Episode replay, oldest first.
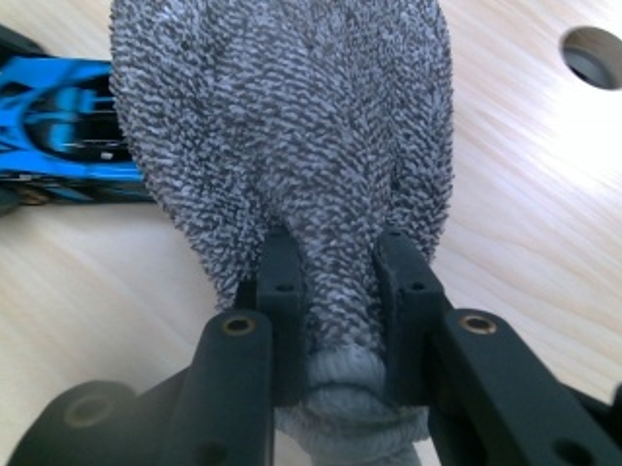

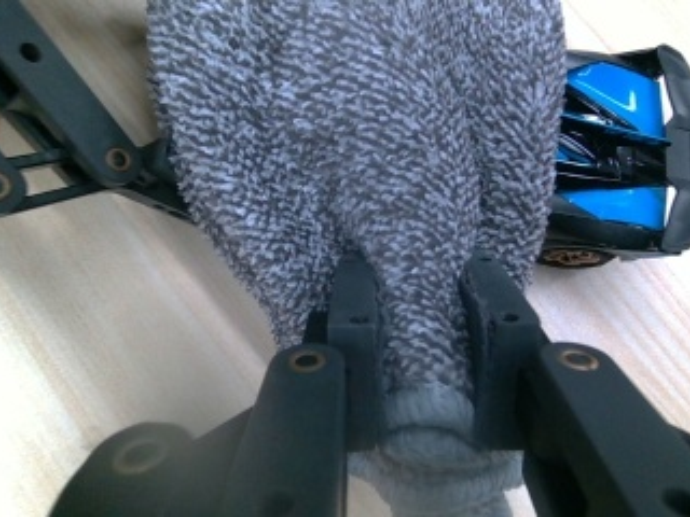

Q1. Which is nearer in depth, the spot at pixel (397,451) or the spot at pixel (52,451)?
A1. The spot at pixel (397,451)

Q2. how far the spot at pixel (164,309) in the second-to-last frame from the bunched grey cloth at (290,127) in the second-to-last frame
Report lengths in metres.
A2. About 0.118 meters

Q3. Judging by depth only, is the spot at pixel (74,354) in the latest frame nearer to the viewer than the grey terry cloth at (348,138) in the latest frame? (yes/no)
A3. No

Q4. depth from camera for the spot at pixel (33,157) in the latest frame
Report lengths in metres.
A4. About 0.092 meters

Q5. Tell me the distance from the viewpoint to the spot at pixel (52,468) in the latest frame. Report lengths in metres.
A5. About 0.125 meters

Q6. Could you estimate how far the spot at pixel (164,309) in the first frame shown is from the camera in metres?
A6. About 0.179 meters

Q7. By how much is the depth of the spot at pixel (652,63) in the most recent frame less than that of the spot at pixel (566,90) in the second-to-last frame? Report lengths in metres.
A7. 0.115 meters

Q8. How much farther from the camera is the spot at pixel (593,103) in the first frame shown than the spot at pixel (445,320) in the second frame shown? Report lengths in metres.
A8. 0.165 meters

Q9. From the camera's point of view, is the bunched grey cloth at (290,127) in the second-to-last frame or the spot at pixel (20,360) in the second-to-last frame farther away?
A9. The spot at pixel (20,360) in the second-to-last frame

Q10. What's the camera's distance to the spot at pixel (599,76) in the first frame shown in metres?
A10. About 0.268 meters

